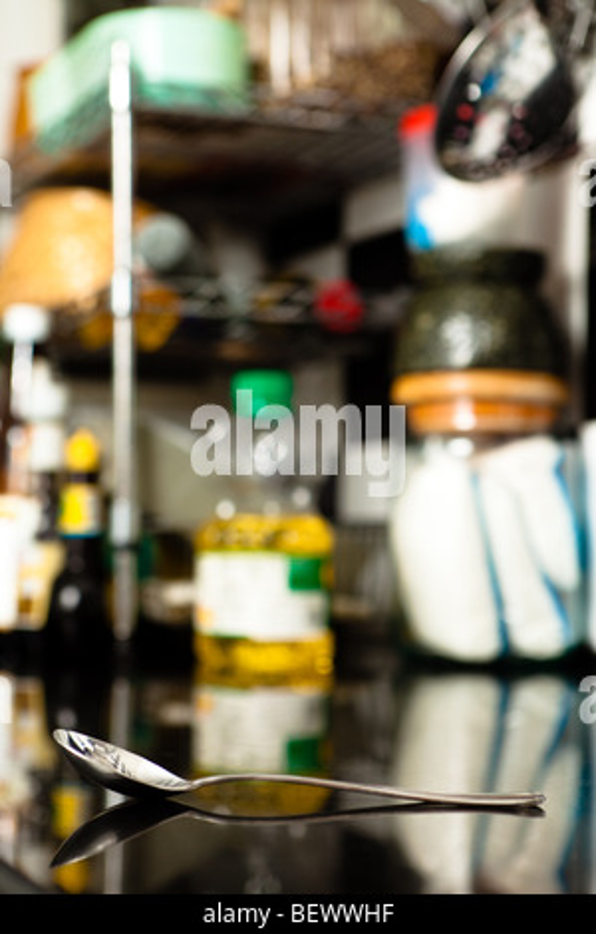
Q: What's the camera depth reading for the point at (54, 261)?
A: 1.93 meters.
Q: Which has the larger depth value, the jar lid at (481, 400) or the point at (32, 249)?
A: The point at (32, 249).
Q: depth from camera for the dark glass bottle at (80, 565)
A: 1.76 meters.
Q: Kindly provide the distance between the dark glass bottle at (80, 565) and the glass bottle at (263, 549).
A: 0.20 meters.
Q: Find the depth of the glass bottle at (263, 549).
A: 1.65 meters.
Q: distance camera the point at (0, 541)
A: 1.79 meters.
